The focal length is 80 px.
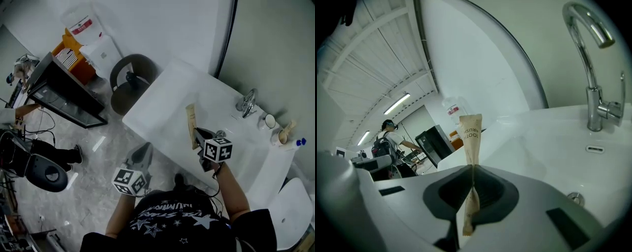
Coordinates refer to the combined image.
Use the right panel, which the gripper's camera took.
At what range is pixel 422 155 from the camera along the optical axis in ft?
10.657

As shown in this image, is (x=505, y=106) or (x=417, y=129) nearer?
(x=505, y=106)

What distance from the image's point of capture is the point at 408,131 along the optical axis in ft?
10.576

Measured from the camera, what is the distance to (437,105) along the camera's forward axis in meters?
3.489

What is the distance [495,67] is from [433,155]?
1.309 meters

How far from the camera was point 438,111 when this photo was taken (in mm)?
3517

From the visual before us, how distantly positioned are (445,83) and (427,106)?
98.22 inches

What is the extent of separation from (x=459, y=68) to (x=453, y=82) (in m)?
0.425

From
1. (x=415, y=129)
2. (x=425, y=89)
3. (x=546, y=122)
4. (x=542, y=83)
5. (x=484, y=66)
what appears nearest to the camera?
(x=546, y=122)

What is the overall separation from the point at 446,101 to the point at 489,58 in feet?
3.301

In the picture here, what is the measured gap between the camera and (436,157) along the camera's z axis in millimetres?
1088

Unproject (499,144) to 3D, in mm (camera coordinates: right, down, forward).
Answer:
(114, 83, 338)

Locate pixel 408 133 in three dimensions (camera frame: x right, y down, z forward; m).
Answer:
(-3.340, 0.403, 3.223)

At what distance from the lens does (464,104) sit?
1163 mm

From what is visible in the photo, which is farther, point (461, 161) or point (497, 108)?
point (497, 108)

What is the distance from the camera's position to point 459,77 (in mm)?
741

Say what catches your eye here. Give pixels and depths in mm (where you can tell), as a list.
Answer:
- packet (470, 138): 125 mm
- chrome faucet (592, 71)

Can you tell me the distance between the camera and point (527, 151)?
0.236 m
